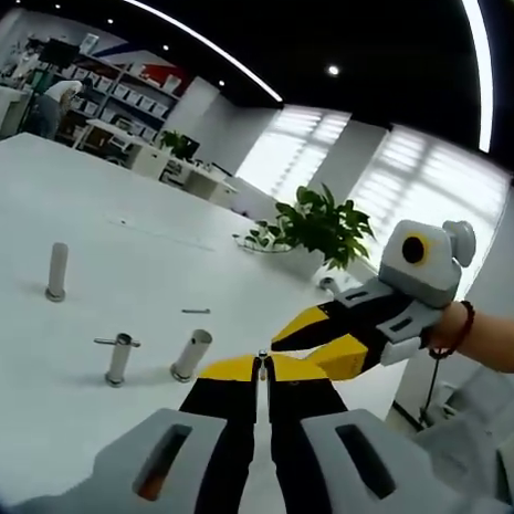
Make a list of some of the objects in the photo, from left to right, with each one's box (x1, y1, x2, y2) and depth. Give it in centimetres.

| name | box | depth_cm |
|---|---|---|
| white shelving unit | [71, 54, 180, 141] | 338.4 |
| white desk | [72, 118, 238, 200] | 258.6 |
| metal pin | [94, 334, 140, 387] | 14.5 |
| green potted plant | [160, 130, 185, 156] | 297.3 |
| white metal cylinder | [170, 329, 212, 382] | 21.2 |
| green potted plant | [234, 185, 374, 279] | 84.3 |
| white window blind | [237, 106, 350, 203] | 363.8 |

